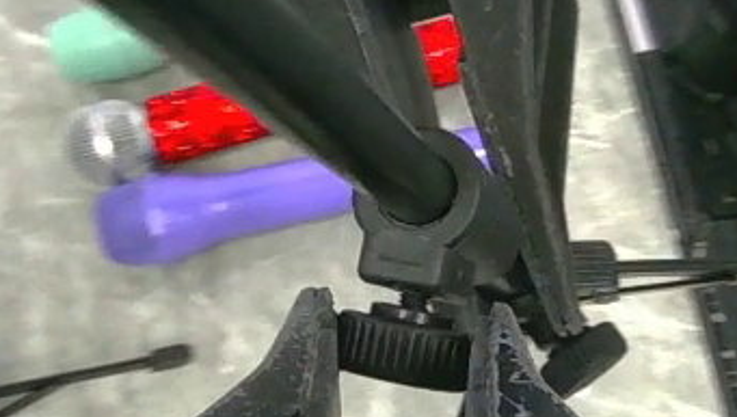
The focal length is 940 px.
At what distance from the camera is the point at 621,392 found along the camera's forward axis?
0.475m

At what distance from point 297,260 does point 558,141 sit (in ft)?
1.149

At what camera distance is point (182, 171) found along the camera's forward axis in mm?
542

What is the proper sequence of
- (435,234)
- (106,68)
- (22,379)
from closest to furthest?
(435,234) < (22,379) < (106,68)

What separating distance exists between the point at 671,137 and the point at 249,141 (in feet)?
0.801

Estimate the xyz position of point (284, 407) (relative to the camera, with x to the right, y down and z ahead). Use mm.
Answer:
(-8, 21, 98)

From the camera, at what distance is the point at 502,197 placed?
0.466ft

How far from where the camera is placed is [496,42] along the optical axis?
15.8 centimetres

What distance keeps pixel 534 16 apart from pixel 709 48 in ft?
1.219

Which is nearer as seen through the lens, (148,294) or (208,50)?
(208,50)

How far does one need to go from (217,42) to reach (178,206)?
1.432 feet

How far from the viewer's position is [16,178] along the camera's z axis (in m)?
0.559

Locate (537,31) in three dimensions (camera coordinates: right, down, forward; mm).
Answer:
(30, -32, 164)

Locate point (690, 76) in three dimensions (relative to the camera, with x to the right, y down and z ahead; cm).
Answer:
(19.0, -7.8, 53.3)

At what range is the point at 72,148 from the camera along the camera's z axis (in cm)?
51.8

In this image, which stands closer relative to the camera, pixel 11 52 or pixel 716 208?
pixel 716 208

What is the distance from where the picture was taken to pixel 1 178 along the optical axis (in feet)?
1.838

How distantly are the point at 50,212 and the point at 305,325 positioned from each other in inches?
17.84

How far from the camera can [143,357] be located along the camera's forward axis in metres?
0.506

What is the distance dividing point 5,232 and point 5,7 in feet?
0.525

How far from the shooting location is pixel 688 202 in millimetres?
513

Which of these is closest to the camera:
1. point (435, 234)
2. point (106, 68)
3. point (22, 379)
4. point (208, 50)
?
point (208, 50)
